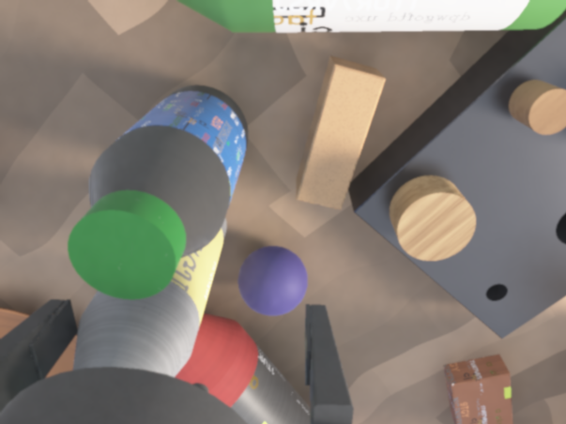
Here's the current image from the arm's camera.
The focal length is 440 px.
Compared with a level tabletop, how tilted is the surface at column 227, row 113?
about 90°
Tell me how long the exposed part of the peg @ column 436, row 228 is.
about 2.0 centimetres
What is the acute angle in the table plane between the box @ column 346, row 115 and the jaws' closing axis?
about 77°
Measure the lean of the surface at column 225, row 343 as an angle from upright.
about 11°
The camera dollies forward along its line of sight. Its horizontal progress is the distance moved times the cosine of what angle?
about 63°
